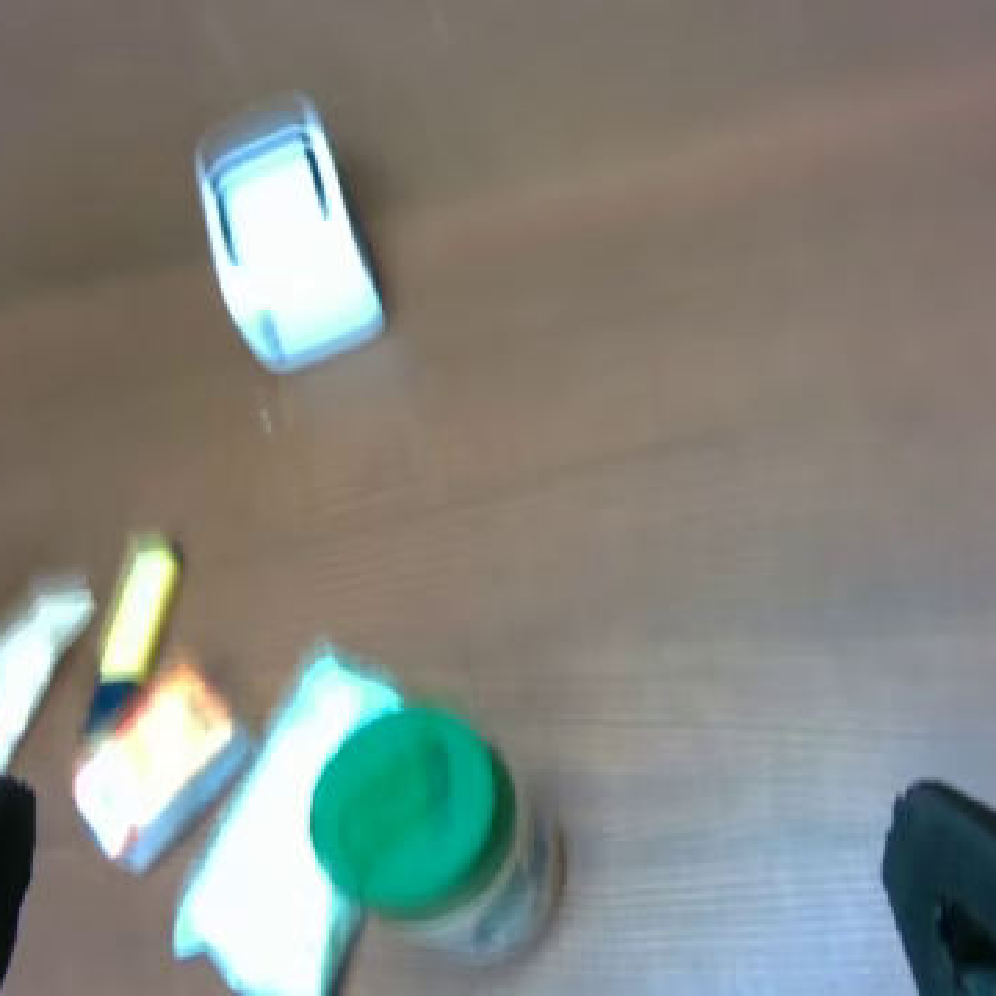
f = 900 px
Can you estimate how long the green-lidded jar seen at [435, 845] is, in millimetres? 96 millimetres
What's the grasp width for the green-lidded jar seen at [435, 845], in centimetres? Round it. 6 centimetres
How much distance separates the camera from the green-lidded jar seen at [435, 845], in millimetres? 273 millimetres
